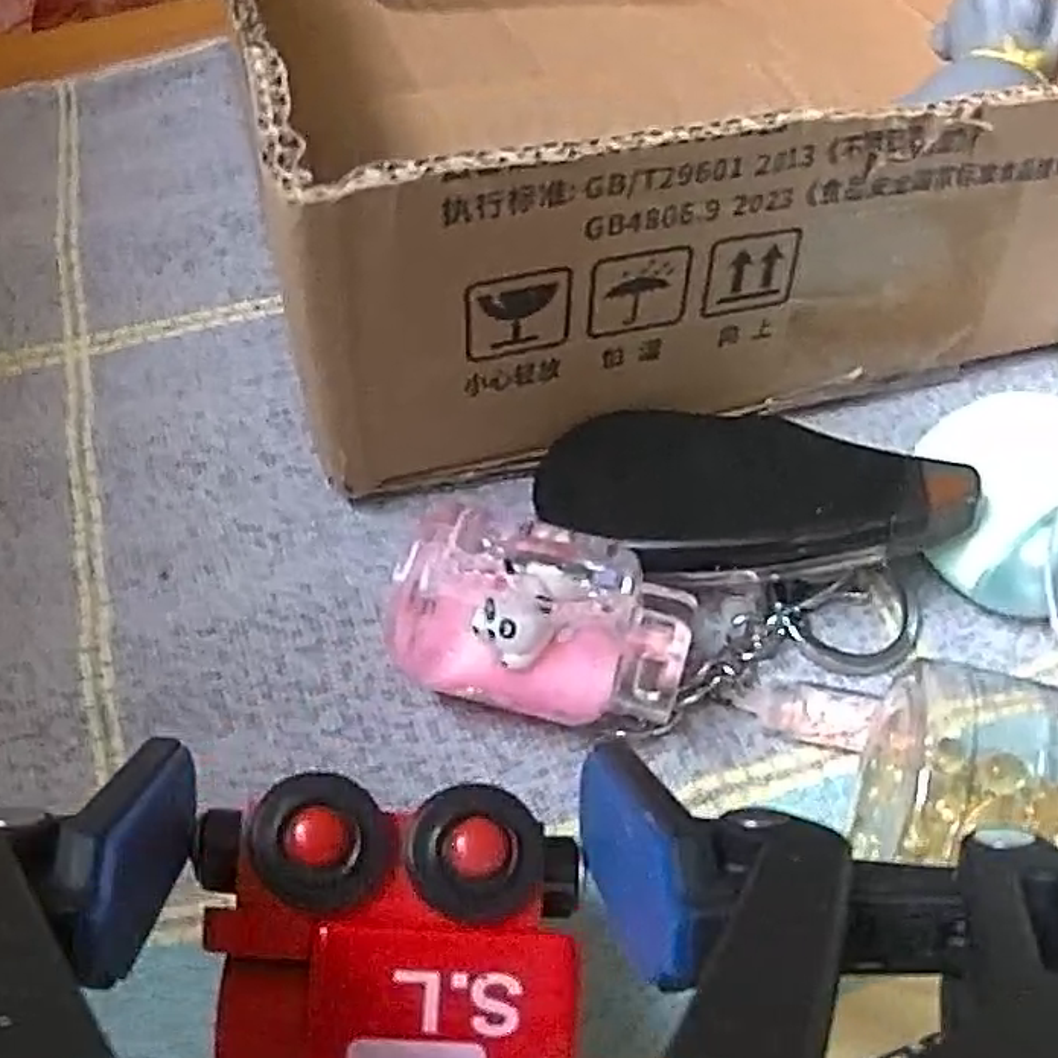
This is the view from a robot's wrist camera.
Operator: Any idea how far the red toy vehicle at pixel (x=382, y=940) is from the cardboard box at pixel (x=542, y=204)? Use cm.
Robot: 12.0 cm
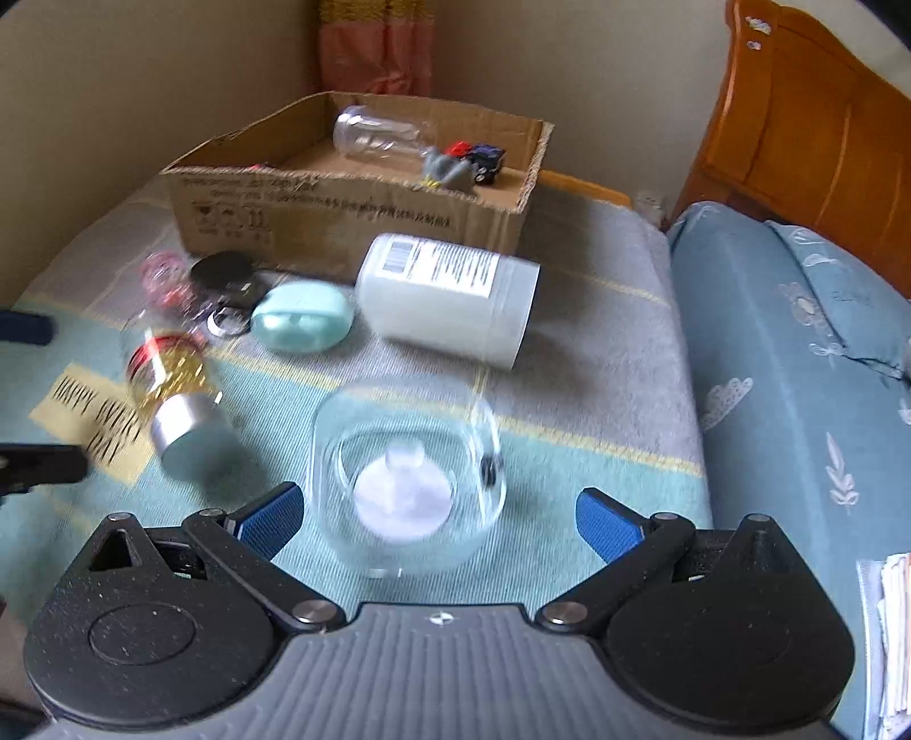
Operator: Any idea how far the cardboard box at pixel (x=270, y=191) is from the blue bedspread at pixel (x=804, y=432)? Use cm.
Robot: 59.6 cm
